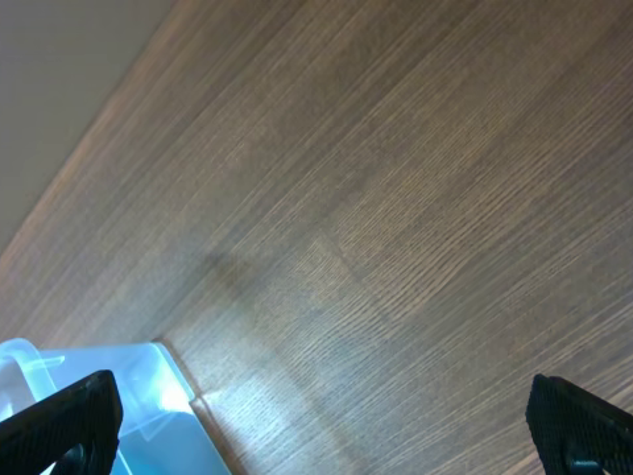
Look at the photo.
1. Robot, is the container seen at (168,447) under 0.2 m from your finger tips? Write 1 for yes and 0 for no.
0
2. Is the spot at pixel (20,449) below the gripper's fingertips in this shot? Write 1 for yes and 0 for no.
1
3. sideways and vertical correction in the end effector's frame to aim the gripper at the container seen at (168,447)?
0.135 m to the left and 0.224 m down
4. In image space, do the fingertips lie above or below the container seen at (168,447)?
above
